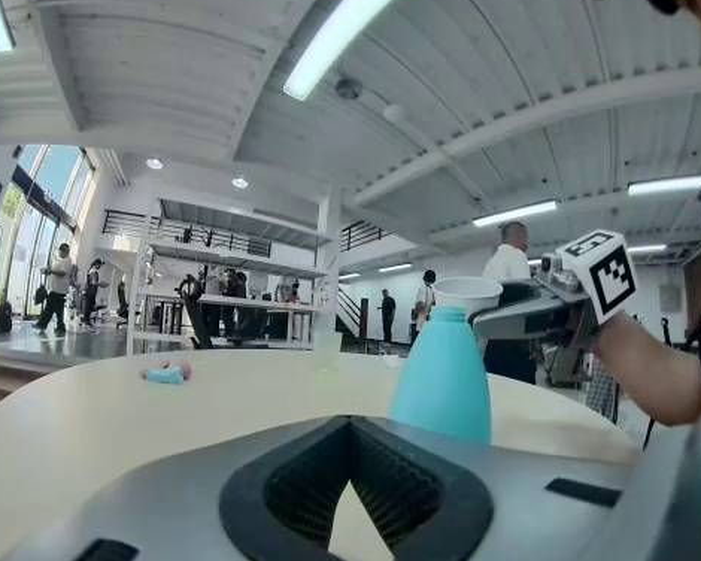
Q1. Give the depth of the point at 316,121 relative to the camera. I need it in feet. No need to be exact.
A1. Roughly 7 ft from the viewpoint.

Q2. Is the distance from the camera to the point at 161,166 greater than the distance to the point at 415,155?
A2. Yes

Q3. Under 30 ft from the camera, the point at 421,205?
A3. Yes

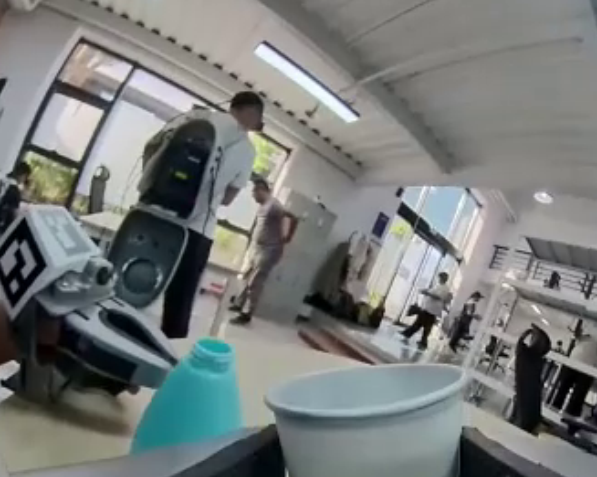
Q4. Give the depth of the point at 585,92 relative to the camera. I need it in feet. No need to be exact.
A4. Roughly 4 ft from the viewpoint.

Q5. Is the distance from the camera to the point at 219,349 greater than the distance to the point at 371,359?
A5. No

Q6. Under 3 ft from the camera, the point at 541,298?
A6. No

